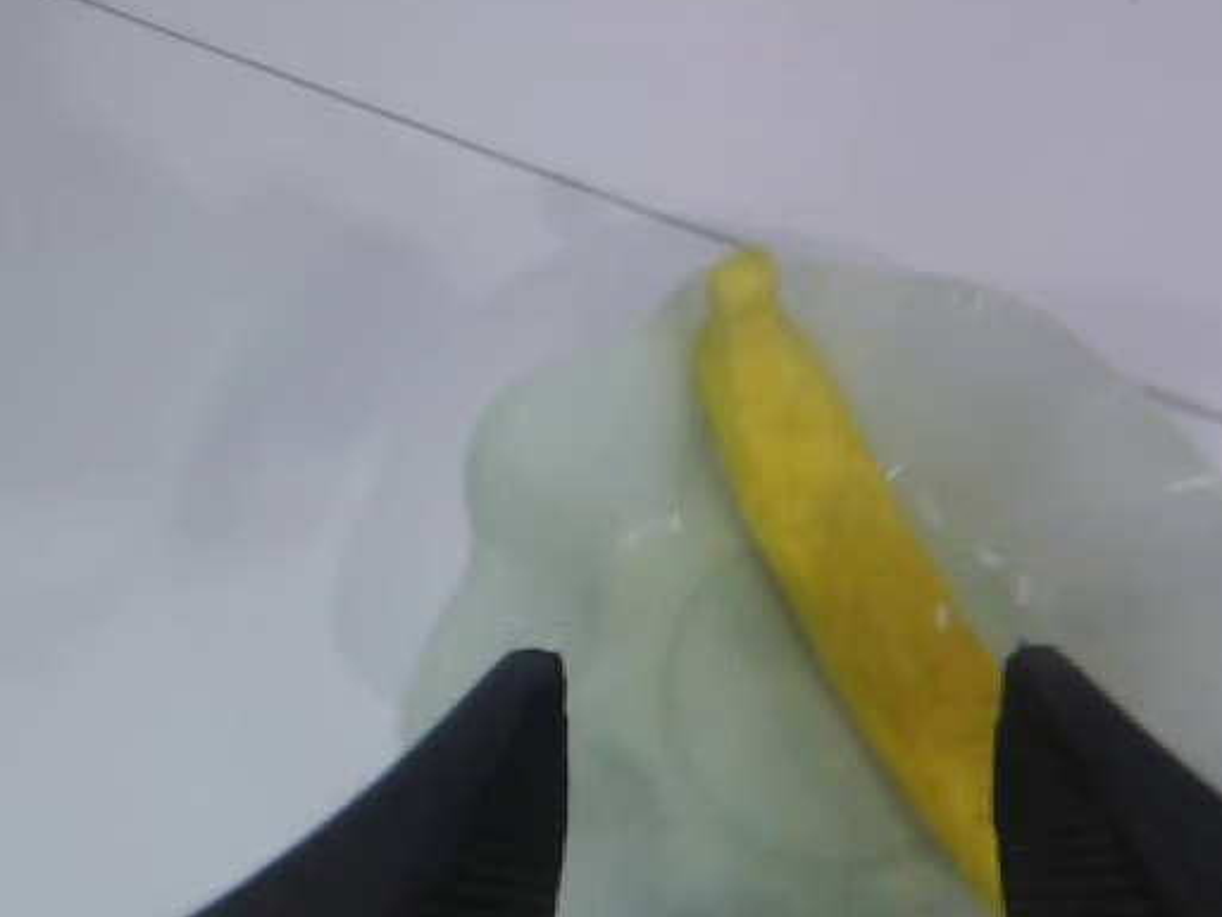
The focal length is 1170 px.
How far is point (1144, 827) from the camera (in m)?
0.084
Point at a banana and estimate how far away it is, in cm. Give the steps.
Position in the image: (908, 665)
Edges: (799, 621), (926, 550)
Apparent span = √((926 − 799)² + (621 − 550)²) = 145 px
Physical span ≈ 3.8 cm
Distance from the camera = focal length × physical span ÷ apparent span = 1170 × 3.8 ÷ 145 = 30.7 cm
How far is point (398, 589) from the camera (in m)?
0.299
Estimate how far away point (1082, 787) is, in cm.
9.2
